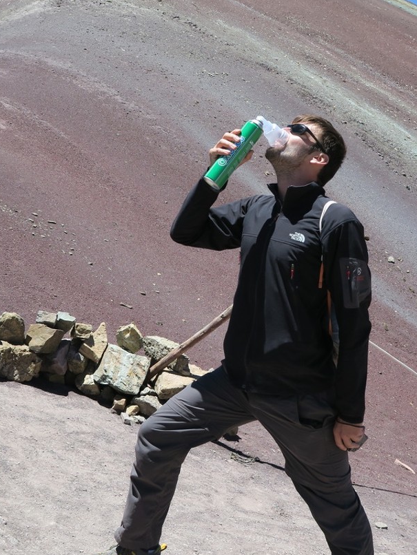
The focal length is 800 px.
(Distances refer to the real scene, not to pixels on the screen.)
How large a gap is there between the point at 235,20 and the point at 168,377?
17.4m

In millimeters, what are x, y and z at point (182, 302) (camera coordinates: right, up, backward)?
(-310, -304, -9719)

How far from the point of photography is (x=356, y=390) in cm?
310

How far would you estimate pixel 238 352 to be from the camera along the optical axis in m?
3.32

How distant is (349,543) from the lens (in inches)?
130

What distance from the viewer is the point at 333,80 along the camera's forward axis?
21.1 metres

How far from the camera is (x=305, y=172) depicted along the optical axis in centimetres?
330

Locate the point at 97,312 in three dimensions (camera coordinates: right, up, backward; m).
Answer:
(-1.20, -0.37, -8.63)

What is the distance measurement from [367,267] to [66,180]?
877cm

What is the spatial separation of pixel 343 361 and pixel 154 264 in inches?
289

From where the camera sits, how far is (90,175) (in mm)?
11843

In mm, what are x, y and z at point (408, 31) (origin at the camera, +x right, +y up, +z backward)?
(7449, 9179, -29136)

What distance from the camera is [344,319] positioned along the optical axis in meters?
3.07

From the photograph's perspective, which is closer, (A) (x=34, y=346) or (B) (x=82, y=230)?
(A) (x=34, y=346)

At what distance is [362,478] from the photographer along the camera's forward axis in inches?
282

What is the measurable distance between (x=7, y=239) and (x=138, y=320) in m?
1.77

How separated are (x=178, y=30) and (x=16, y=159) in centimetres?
938

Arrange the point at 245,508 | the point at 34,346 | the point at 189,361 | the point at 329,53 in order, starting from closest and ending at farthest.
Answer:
the point at 245,508 < the point at 34,346 < the point at 189,361 < the point at 329,53

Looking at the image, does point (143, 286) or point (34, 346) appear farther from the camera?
point (143, 286)

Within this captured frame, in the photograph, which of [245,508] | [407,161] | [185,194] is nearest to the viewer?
[245,508]

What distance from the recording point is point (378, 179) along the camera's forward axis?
53.8 feet

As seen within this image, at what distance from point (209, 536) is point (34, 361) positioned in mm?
2502

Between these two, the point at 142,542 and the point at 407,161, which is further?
the point at 407,161
